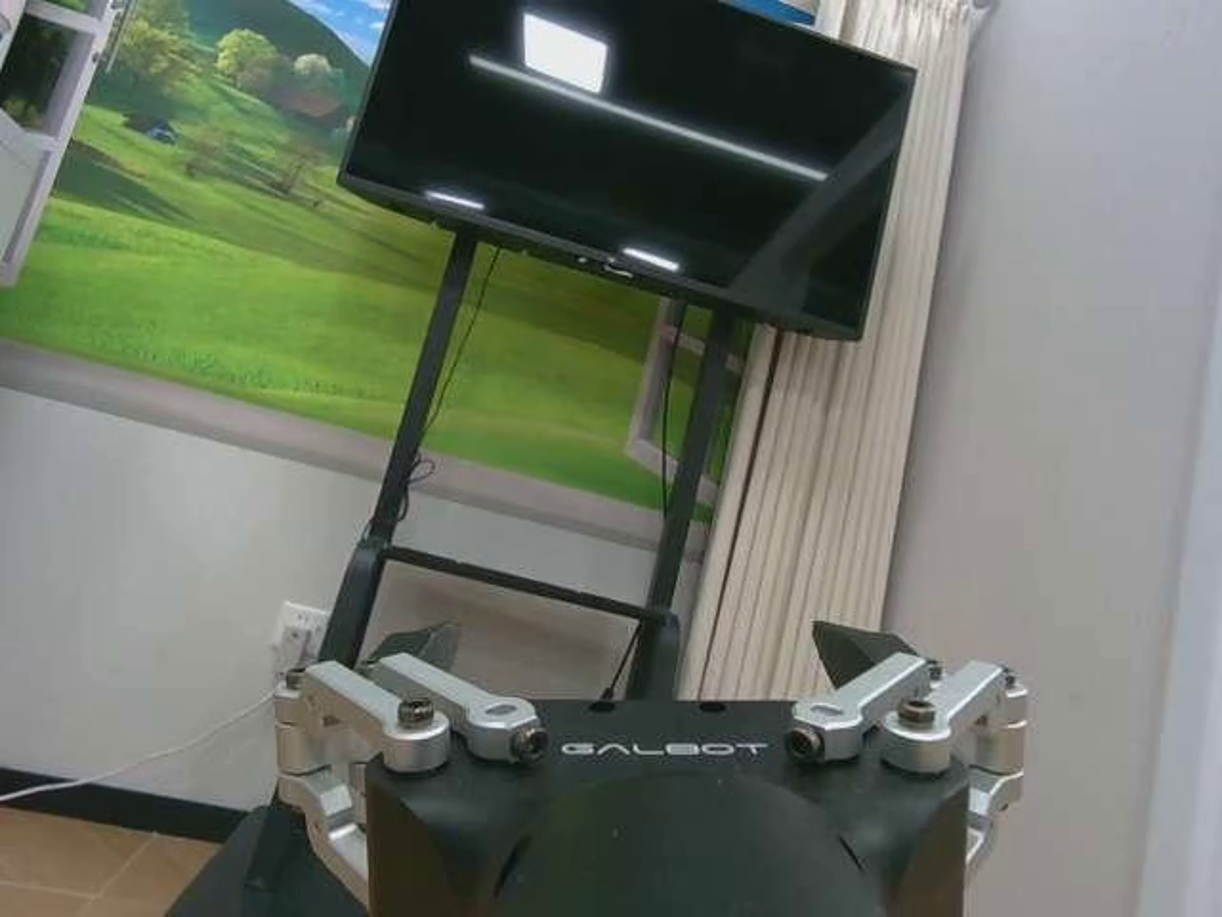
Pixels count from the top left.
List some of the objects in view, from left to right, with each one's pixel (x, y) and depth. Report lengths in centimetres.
- white wall socket: [296, 639]; 134.2 cm
- black metal TV stand: [653, 669]; 123.4 cm
- black flat-screen television: [713, 153]; 135.3 cm
- beige curtain: [804, 526]; 144.6 cm

